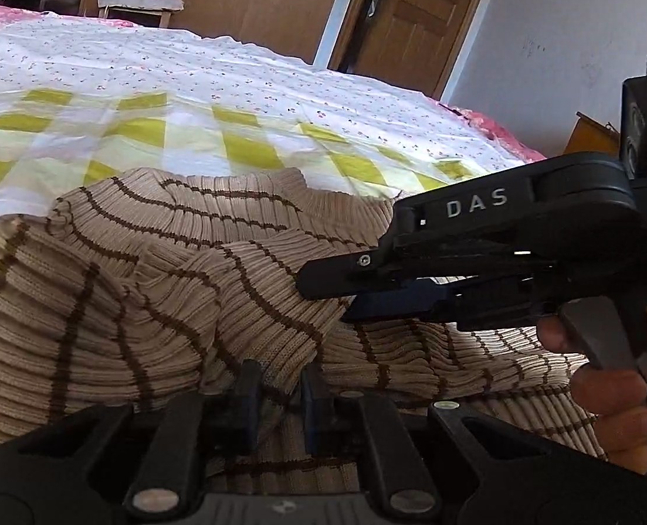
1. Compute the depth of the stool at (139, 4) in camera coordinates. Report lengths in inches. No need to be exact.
about 60 inches
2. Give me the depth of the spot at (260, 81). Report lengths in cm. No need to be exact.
about 73 centimeters
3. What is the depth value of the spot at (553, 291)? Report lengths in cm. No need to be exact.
about 18 centimeters
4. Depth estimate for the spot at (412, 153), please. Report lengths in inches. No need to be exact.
about 26 inches
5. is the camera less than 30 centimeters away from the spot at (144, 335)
yes
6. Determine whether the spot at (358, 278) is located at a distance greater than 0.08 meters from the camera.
yes
